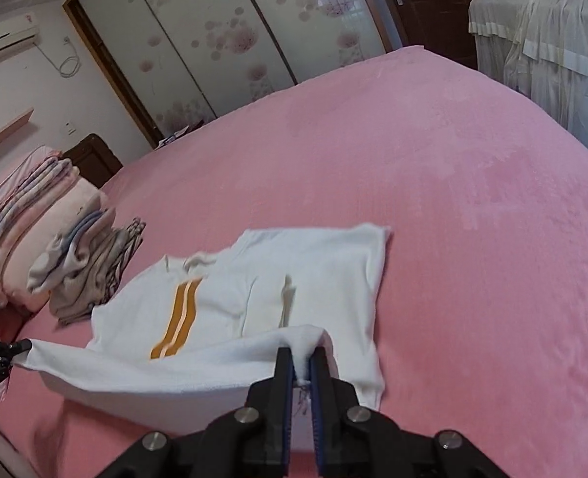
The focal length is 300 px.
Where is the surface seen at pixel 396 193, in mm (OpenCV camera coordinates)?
(131, -61, 370)

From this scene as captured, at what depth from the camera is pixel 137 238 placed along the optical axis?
667 mm

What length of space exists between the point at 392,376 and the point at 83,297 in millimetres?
636

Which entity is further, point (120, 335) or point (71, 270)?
point (71, 270)

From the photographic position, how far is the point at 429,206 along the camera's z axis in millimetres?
323

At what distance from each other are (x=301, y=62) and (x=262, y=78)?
309 millimetres

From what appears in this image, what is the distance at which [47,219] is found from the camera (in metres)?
0.866

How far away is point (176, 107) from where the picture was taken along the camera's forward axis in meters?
2.229

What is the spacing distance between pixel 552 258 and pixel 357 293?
19.7cm

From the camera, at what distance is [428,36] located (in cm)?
199.8

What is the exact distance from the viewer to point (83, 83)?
175.6cm

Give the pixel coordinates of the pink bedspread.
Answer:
(495, 234)

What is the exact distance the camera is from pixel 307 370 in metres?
0.111

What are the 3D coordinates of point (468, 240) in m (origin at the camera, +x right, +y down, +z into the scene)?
(0.173, -0.003, 0.264)

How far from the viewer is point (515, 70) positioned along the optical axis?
2.924 ft

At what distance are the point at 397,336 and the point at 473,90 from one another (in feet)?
1.970

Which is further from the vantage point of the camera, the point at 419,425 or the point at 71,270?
the point at 71,270

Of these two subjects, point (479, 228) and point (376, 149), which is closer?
point (479, 228)
